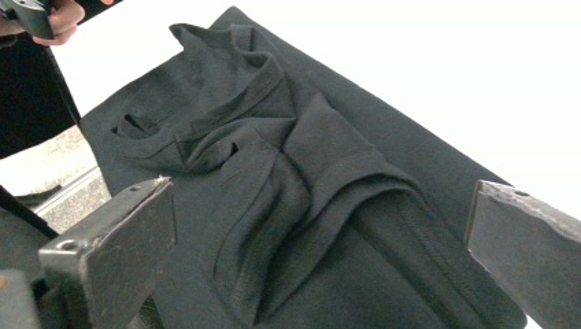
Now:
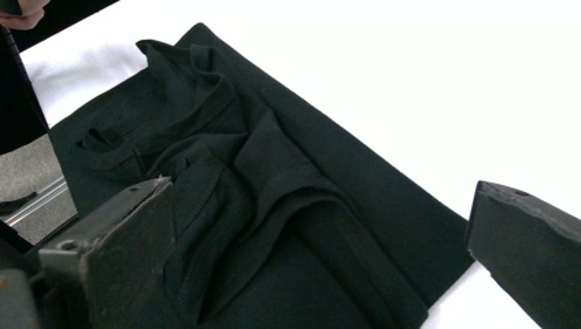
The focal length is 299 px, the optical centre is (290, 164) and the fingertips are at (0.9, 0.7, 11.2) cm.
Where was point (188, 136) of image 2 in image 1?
[231, 121]
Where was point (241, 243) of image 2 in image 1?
[295, 236]
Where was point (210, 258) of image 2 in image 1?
[265, 252]
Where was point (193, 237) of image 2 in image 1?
[248, 229]
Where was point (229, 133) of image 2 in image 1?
[277, 117]
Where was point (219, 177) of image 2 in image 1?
[274, 163]
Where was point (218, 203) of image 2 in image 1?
[273, 191]
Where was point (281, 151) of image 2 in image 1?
[340, 135]
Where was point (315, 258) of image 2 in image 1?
[381, 253]
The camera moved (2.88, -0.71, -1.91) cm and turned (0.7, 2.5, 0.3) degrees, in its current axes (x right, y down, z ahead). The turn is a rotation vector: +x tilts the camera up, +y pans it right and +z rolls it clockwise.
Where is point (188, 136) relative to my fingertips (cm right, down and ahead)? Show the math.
Same point in image 1: (231, 121)
Lens distortion: small
With the camera's turn undone = (231, 121) rotated by (-0.7, -2.5, -0.3) degrees = (217, 125)
Disparity in x = 217 - 188 = 29 px
Pixels from centre = 217 - 290 = -73 px
Depth = (focal length × move right - pixels from centre × move ahead) / disparity = (299 × 2.88 - (-73) × (-1.91)) / 29 = (861.12 - 139.43) / 29 = 721.69 / 29 = 24.9 cm
Right of the camera = (x - centre x) × depth / focal length = (188 - 290) × 24.9 / 299 = -8.5 cm
Down from the camera = (y - centre y) × depth / focal length = (136 - 164) × 24.9 / 299 = -2.3 cm
Offset = (right, down, depth) - fingertips = (-8.5, -2.3, 24.9) - (0.9, 0.7, 11.2) = (-9.4, -3.0, 13.7) cm
Is that point where the fingertips would close? no
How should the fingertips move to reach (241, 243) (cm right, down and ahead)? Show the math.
Same point in image 1: (295, 236)
Lens distortion: small
With the camera's turn undone = (295, 236) rotated by (-0.7, -2.5, -0.3) degrees = (282, 240)
Disparity in x = 282 - 241 = 41 px
Pixels from centre = 282 - 290 = -8 px
Depth = (focal length × move right - pixels from centre × move ahead) / disparity = (299 × 2.88 - (-8) × (-1.91)) / 41 = (861.12 - 15.28) / 41 = 845.84 / 41 = 20.6 cm
Right of the camera = (x - centre x) × depth / focal length = (241 - 290) × 20.6 / 299 = -3.4 cm
Down from the camera = (y - centre y) × depth / focal length = (243 - 164) × 20.6 / 299 = 5.4 cm
Offset = (right, down, depth) - fingertips = (-3.4, 5.4, 20.6) - (0.9, 0.7, 11.2) = (-4.3, 4.7, 9.4) cm
Is that point where the fingertips would close? no
